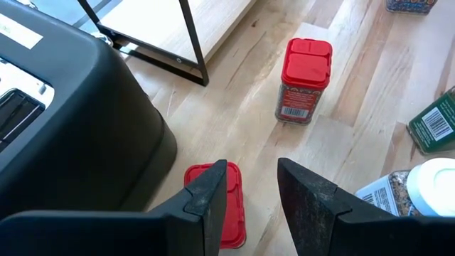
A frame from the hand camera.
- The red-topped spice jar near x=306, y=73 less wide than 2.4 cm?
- No.
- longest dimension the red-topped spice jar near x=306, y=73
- I'd say 9.9 cm.
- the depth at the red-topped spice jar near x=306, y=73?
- I'd estimate 23.4 cm.
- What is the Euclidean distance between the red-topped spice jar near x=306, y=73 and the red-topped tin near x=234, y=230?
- approx 16.4 cm
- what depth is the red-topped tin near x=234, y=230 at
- The camera is 17.6 cm from the red-topped tin near x=234, y=230.
